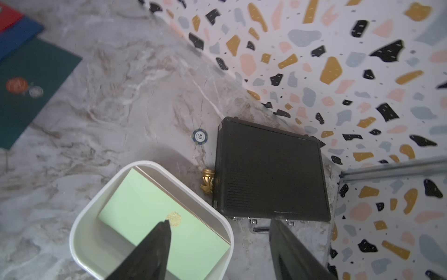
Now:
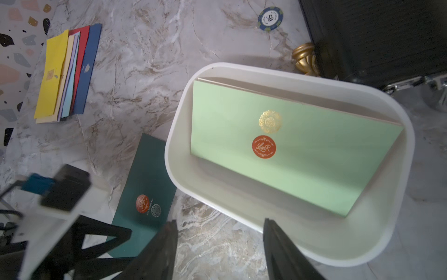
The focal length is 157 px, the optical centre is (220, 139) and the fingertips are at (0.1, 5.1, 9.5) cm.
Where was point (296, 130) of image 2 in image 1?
[186, 230]
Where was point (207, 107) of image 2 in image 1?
[133, 190]
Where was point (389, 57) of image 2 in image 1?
[237, 205]
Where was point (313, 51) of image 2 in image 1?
[213, 175]
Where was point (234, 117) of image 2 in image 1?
[150, 205]
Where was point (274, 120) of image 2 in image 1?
[176, 219]
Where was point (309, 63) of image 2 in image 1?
[209, 181]
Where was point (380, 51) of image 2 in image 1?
[235, 200]
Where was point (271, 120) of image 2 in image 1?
[174, 218]
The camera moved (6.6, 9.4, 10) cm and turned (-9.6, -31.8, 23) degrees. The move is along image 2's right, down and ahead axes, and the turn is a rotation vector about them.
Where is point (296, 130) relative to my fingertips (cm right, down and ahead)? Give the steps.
Same point in image 1: (186, 230)
Lens distortion: small, but non-square pixels can throw off triangulation
Depth ≈ 17.7 cm
Right of the camera = (x - centre x) * depth / focal length = (296 - 220) * 17.7 / 157 = 8.6 cm
Down from the camera = (y - centre y) * depth / focal length = (130 - 139) * 17.7 / 157 = -1.0 cm
Offset = (right, down, depth) - fingertips = (8.6, -1.0, 17.7) - (0.1, 5.1, 9.5) = (8.5, -6.1, 8.2) cm
Between the fingers? no
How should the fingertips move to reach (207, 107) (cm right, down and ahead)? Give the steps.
Same point in image 1: (133, 190)
Lens distortion: small, but non-square pixels can throw off triangulation
Depth ≈ 21.6 cm
Right of the camera ≈ -1.7 cm
Down from the camera ≈ -4.1 cm
Offset = (right, down, depth) - fingertips = (-1.7, -4.1, 21.6) - (0.1, 5.1, 9.5) = (-1.8, -9.2, 12.1) cm
Between the fingers? no
